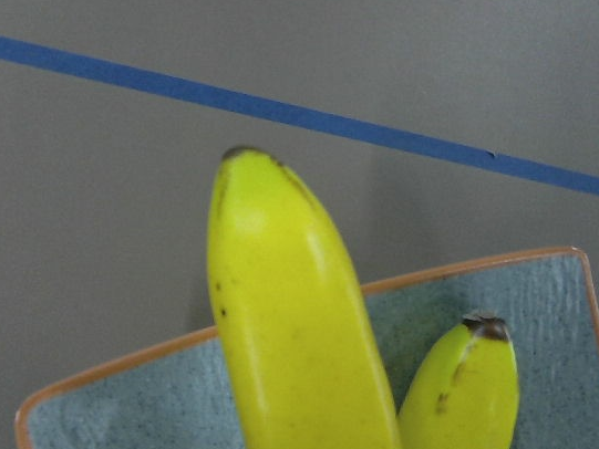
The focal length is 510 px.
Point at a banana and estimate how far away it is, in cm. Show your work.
Position in the image: (317, 413)
Opposite edges: (222, 344), (367, 314)
Apparent size = sqrt((367 - 222)**2 + (344 - 314)**2) = 148 px
True size ~ 3.8 cm
Distance = focal length * true size / apparent size = 510 * 3.8 / 148 = 13.1 cm
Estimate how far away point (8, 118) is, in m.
0.22
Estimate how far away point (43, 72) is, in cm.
22.5
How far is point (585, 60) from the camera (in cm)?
28.2
